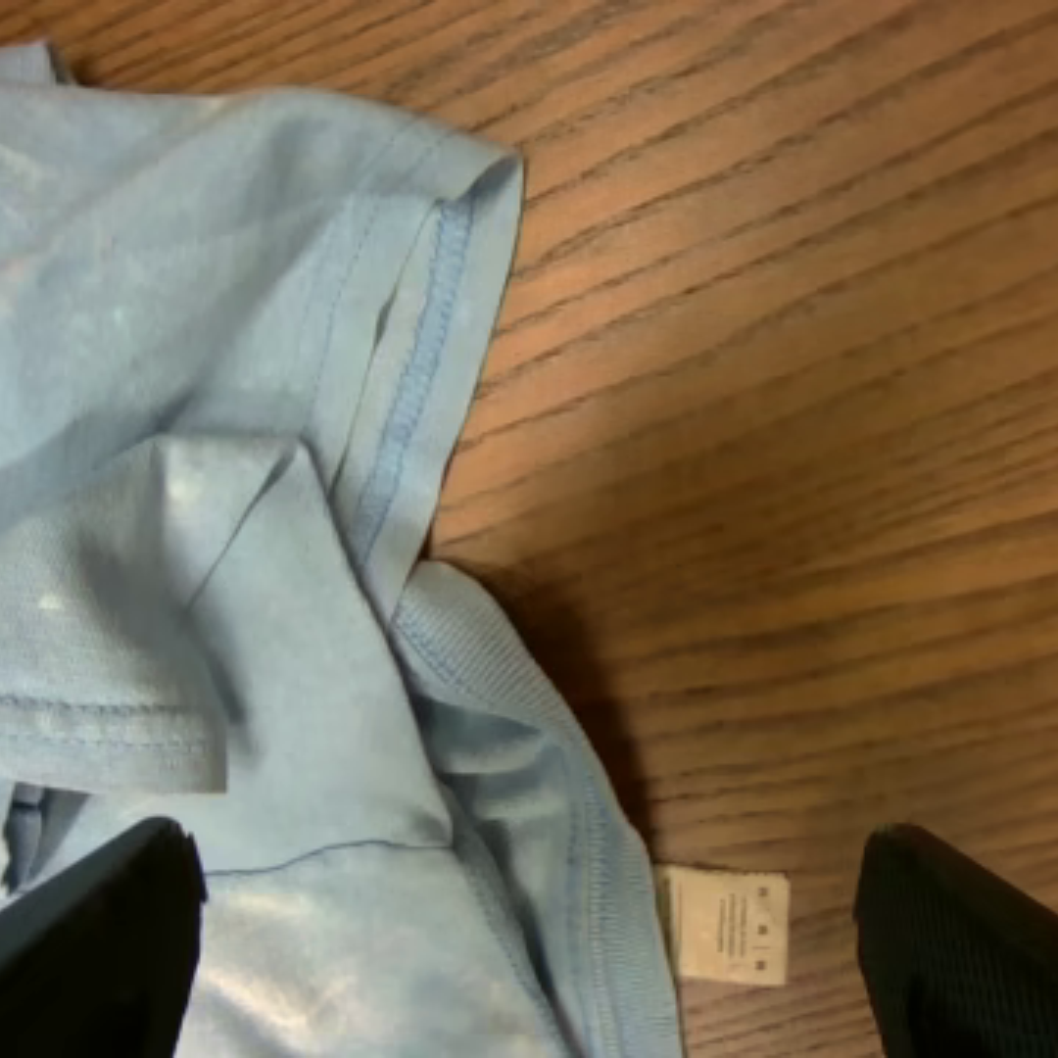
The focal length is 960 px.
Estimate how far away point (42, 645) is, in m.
0.159
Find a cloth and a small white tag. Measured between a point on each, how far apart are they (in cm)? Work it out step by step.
Cloth: pixel (36, 395), depth ≈ 17.5 cm
Small white tag: pixel (721, 909), depth ≈ 20.5 cm
Difference across the image ≈ 17.0 cm
Depth difference = 20.5 − 17.5 = 3.0 cm
Distance = √(difference across the image² + depth difference²) = √(17.0² + 3.0²) = 17.3 cm
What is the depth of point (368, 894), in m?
0.200
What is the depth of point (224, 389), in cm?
19.5
